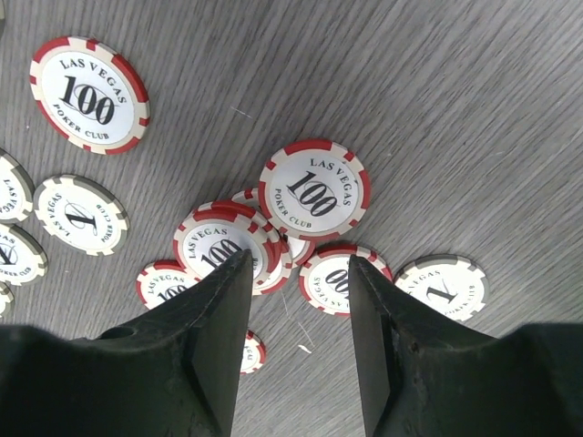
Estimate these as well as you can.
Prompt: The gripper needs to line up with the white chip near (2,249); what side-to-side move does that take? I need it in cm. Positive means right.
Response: -13.8

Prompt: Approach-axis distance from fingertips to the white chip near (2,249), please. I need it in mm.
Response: 21

